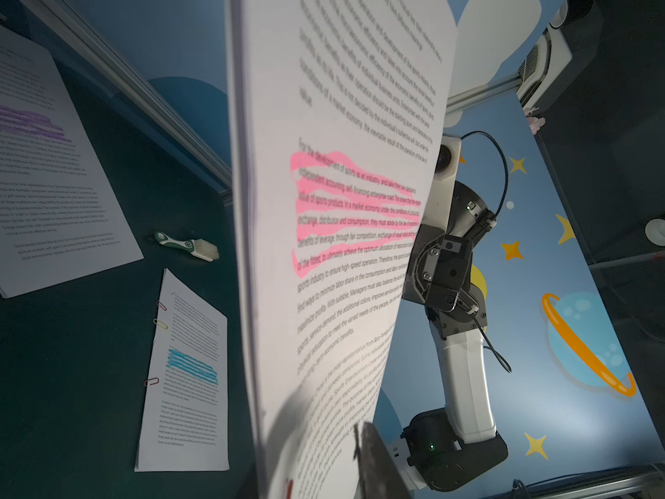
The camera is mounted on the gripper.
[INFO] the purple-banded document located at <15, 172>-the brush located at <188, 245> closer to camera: purple-banded document
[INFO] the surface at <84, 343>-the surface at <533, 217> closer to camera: surface at <84, 343>
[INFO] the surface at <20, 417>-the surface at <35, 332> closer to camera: surface at <20, 417>
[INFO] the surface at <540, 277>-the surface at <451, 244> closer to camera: surface at <451, 244>
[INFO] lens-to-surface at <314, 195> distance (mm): 74
